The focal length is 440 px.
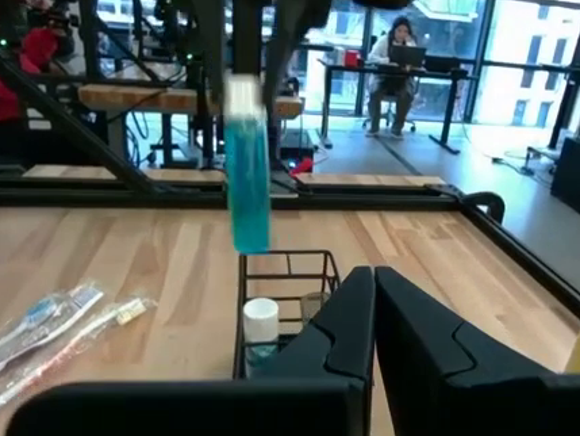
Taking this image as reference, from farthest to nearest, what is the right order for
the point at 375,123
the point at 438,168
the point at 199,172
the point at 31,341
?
1. the point at 375,123
2. the point at 438,168
3. the point at 199,172
4. the point at 31,341

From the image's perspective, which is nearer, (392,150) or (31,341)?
(31,341)

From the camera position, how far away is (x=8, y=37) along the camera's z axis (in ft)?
5.28

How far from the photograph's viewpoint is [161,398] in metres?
0.04

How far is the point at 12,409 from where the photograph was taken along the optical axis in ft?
1.10

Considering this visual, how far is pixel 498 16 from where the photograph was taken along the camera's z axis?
14.282 feet

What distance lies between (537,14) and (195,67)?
168.27 inches

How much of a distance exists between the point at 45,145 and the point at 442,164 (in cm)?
288.2

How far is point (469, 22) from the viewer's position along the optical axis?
14.333ft

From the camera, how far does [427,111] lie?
14.750ft

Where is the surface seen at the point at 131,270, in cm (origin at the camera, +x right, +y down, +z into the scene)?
(-17.5, 5.8, 51.9)

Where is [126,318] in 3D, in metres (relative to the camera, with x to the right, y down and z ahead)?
(-0.151, 0.094, 0.433)

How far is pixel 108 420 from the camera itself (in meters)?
0.04

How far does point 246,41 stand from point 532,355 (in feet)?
1.23

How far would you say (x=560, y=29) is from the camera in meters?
4.37

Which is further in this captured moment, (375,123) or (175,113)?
(375,123)

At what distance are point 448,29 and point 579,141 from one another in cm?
211.3

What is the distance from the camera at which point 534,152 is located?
12.332ft

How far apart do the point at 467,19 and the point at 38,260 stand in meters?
4.85

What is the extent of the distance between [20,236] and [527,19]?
516.3cm

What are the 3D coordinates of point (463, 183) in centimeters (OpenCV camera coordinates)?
(130.2, -26.0, 320.3)

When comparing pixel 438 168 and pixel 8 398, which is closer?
pixel 8 398

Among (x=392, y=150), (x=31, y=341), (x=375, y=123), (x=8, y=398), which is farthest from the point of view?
(x=375, y=123)
